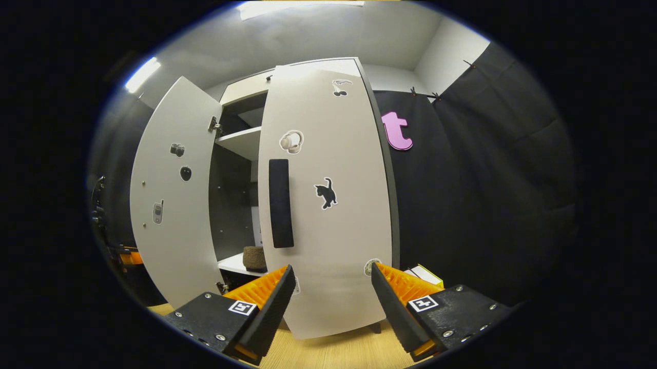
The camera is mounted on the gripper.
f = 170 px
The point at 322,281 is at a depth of 29.6 cm.
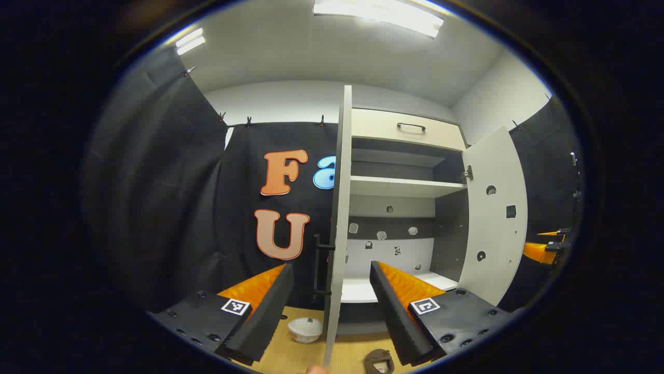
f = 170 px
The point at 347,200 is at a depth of 24.4 cm.
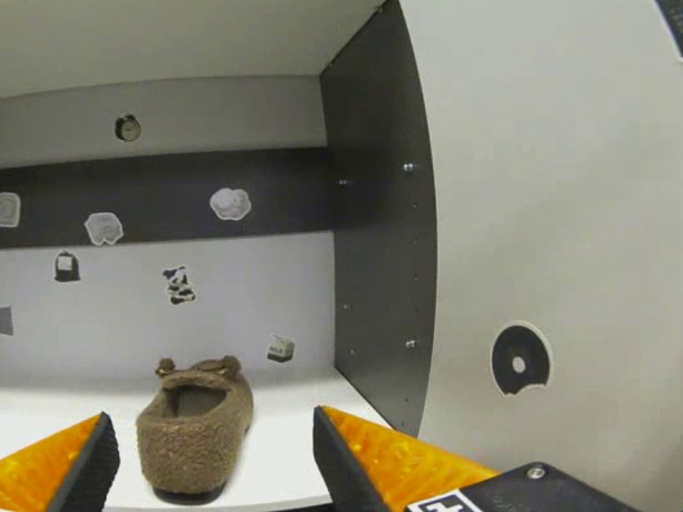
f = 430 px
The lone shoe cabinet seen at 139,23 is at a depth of 28.7 cm.
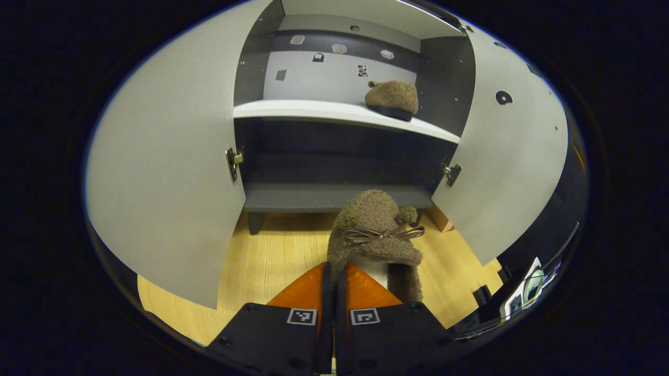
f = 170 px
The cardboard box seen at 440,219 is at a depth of 46.5 cm.
